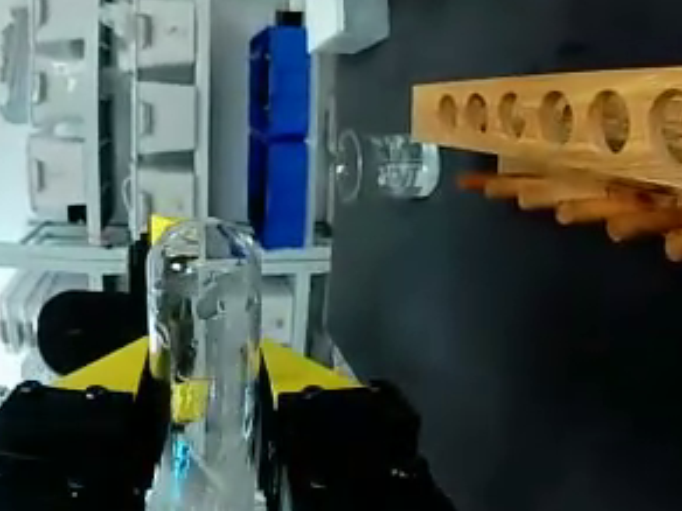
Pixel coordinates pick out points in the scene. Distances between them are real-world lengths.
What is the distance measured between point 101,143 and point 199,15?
671 millimetres

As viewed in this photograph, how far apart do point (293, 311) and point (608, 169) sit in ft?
6.459

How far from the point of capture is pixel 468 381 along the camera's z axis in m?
0.403

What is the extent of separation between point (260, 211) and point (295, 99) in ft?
2.034

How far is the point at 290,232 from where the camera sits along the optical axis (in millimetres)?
1886

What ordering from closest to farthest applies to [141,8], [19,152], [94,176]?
[141,8], [94,176], [19,152]

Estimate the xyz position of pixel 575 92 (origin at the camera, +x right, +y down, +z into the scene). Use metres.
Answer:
(0.091, -0.054, 0.162)

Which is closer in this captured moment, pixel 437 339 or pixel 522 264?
pixel 522 264

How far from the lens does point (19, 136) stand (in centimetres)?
196.1

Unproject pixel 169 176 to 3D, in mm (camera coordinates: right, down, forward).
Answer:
(-620, -284, 1693)

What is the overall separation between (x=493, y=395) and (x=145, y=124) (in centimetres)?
155.8

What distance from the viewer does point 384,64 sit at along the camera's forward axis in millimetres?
543

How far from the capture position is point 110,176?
2.007m

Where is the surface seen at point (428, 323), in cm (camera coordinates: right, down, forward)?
(8.7, 6.7, 47.7)

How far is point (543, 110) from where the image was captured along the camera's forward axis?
18.4 centimetres

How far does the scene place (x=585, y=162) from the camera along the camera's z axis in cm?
16.5

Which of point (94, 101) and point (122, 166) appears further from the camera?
point (122, 166)

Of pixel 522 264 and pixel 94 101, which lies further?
pixel 94 101

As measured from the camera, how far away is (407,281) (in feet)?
1.723

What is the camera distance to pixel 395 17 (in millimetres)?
491

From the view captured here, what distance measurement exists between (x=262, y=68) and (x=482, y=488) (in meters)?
2.019

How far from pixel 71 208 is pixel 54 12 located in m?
0.874

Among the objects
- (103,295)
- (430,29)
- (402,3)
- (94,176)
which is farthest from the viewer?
(94,176)
